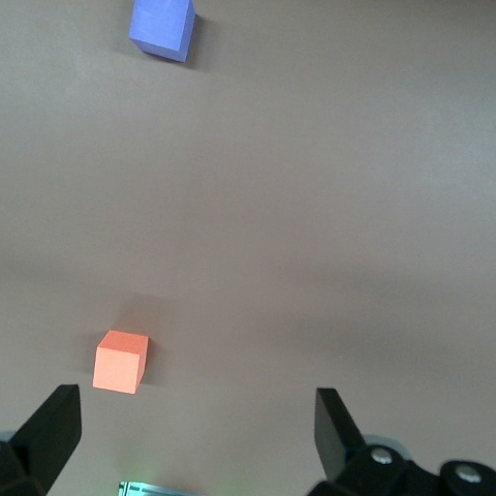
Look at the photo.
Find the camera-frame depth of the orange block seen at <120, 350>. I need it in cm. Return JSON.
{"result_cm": 55.6}
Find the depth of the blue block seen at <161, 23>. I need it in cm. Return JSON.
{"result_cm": 44.8}
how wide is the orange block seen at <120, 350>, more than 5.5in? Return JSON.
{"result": false}
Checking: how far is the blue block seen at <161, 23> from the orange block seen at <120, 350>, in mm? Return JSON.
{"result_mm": 418}
